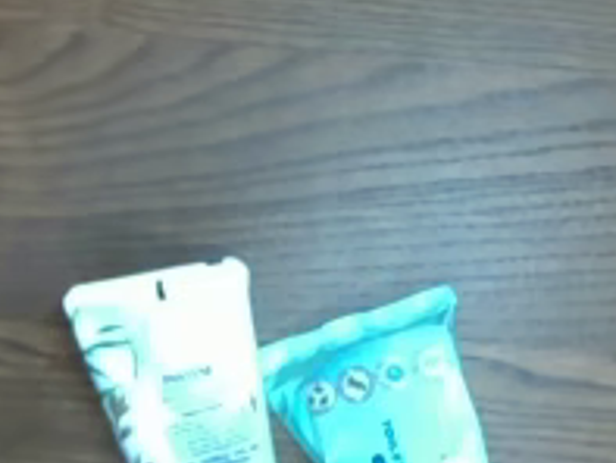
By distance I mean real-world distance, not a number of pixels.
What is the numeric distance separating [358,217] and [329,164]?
1.00 inches

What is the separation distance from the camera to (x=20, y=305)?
0.417m

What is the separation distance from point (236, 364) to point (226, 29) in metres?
0.143

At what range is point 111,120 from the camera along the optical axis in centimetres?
42.8

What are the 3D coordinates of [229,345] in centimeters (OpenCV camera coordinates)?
(-3.0, 4.3, 40.1)

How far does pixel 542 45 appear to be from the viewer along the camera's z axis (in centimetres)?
44.4

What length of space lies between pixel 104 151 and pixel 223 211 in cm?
5.5

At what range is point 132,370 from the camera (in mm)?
378

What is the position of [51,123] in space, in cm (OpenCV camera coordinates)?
(-10.7, -4.6, 42.6)

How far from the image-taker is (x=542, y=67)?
0.443 metres

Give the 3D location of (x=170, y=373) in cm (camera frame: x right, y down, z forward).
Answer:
(-5.0, 5.1, 38.4)

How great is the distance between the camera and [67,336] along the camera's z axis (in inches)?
16.42

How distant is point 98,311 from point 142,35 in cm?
12.4

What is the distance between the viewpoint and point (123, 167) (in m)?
0.426

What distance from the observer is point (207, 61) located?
433mm

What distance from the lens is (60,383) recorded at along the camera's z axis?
0.415 m
